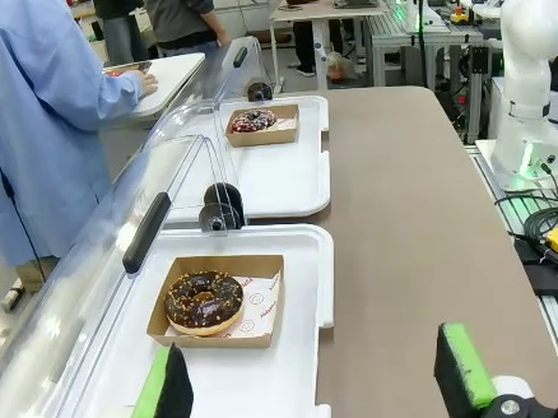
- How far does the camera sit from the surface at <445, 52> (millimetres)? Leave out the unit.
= 2831
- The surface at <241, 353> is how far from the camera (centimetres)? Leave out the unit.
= 47.9
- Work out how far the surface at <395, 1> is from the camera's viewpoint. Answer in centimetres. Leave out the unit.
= 255.3
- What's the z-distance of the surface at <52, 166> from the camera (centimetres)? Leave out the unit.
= 84.1
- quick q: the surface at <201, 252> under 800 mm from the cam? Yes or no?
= Yes.
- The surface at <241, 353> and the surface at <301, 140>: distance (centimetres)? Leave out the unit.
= 49.9
